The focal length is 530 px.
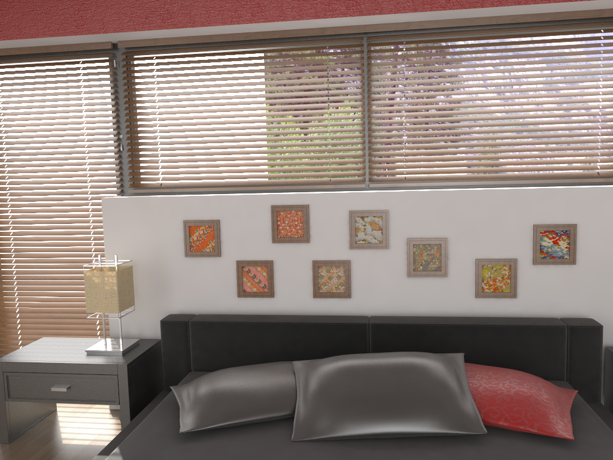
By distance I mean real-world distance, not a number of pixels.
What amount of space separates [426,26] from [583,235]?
1348 mm

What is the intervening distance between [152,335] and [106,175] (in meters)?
1.01

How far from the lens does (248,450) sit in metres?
1.91

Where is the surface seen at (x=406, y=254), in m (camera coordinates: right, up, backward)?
(0.51, -0.12, -2.72)

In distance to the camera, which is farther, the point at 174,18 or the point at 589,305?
the point at 174,18

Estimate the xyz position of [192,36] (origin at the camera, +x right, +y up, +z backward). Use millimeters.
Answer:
(-649, 1098, -3021)

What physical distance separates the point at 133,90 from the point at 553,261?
249 centimetres

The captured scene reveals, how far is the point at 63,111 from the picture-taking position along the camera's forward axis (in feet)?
10.5

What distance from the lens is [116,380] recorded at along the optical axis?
8.29ft

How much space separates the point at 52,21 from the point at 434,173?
2286 mm

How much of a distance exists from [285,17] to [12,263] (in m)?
2.25

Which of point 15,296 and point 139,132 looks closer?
point 139,132

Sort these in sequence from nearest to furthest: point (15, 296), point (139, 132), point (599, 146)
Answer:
point (599, 146) < point (139, 132) < point (15, 296)

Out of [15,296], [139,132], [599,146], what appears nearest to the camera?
[599,146]

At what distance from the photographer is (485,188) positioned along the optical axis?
281 centimetres

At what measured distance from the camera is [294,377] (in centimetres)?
225

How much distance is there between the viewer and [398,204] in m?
2.70

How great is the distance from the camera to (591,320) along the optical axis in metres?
2.53

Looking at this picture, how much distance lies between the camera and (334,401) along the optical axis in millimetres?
2014

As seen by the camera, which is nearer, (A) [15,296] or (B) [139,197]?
(B) [139,197]

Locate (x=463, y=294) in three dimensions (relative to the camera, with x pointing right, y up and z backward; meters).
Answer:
(0.80, -0.33, -2.70)

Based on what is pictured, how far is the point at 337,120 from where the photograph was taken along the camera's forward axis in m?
3.04

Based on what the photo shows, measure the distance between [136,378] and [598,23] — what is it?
297 centimetres
